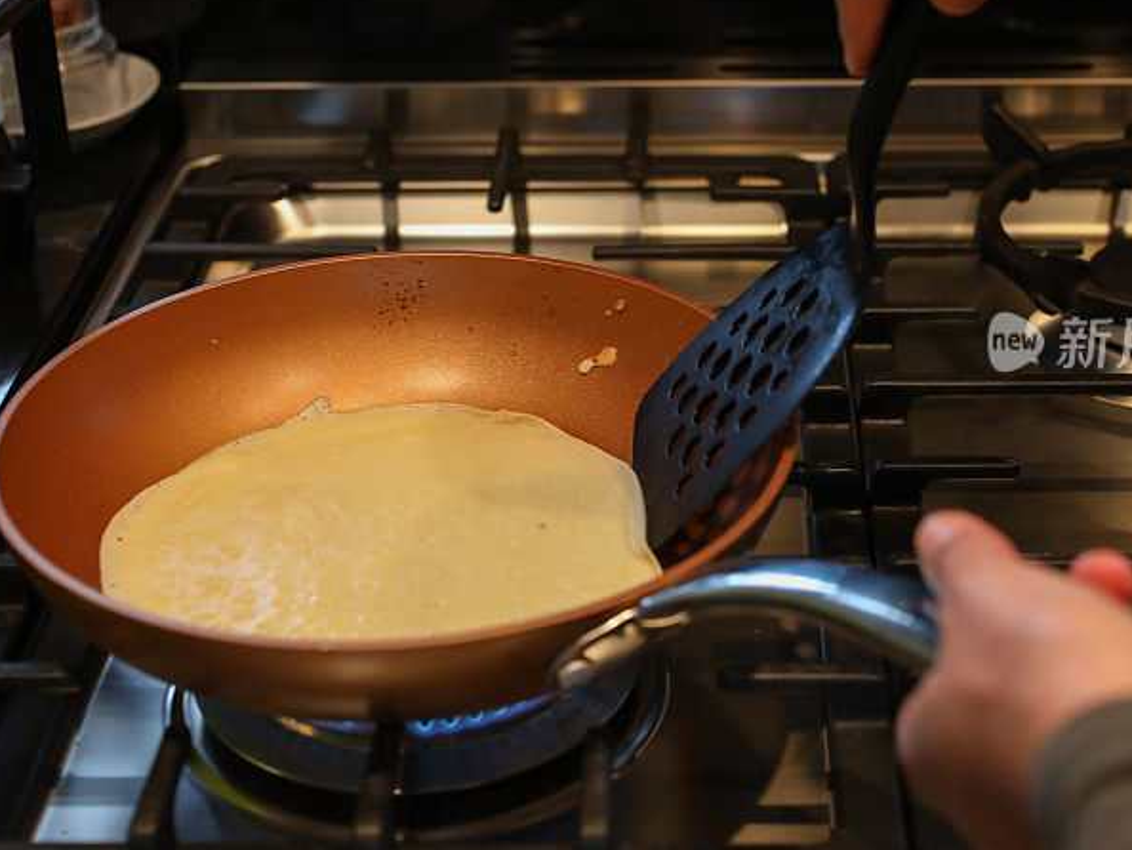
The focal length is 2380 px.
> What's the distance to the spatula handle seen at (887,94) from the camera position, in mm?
Roughly 803 millimeters.
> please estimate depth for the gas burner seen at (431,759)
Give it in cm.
Roughly 77.0 centimeters.
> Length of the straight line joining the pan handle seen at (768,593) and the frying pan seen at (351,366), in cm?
Roughly 30.5 centimeters.
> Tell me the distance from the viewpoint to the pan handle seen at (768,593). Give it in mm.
Roughly 690 millimeters.
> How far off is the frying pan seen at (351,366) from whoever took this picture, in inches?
Roughly 37.2 inches.
